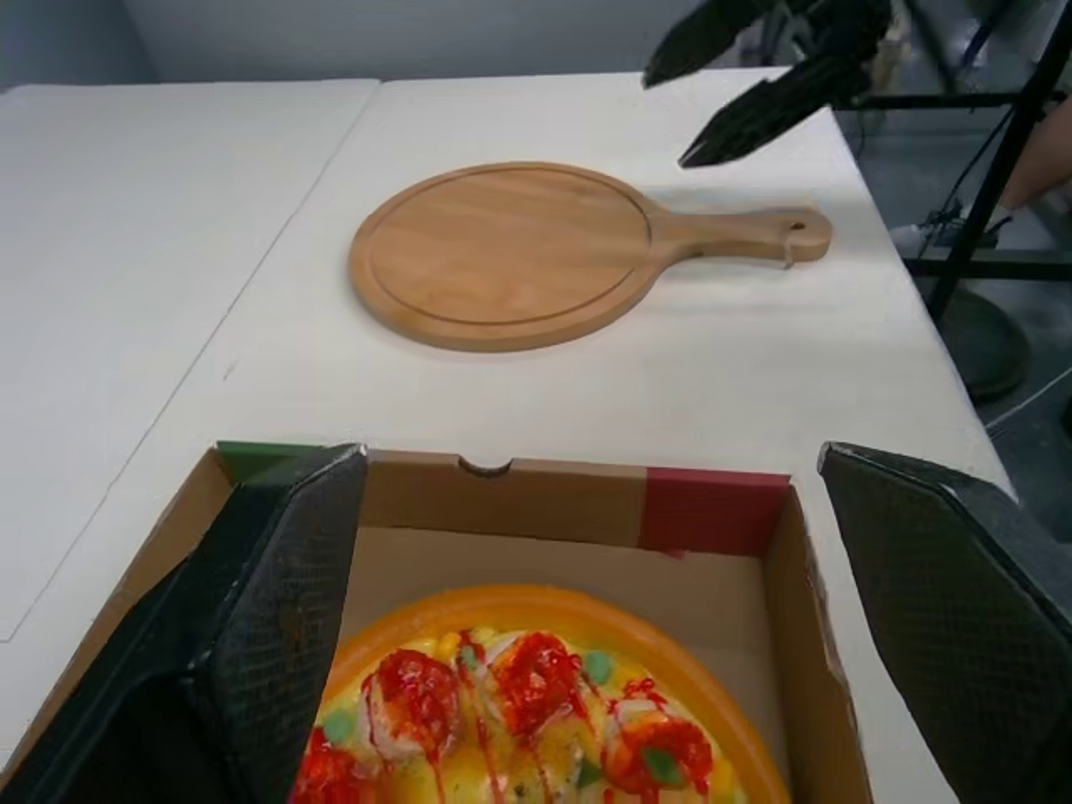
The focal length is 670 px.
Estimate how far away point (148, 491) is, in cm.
31.1
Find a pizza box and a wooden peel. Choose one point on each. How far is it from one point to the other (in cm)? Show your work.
Pizza box: at (203, 660), depth ≈ 5.6 cm
Wooden peel: at (511, 255), depth ≈ 41.0 cm
Difference in the image plane ≈ 11.3 cm
Depth difference = 41.0 - 5.6 = 35.4 cm
Total distance = √(difference in the image plane² + depth difference²) = √(11.3² + 35.4²) = 37.2 cm
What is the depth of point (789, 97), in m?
0.315
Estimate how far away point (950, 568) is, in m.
0.070
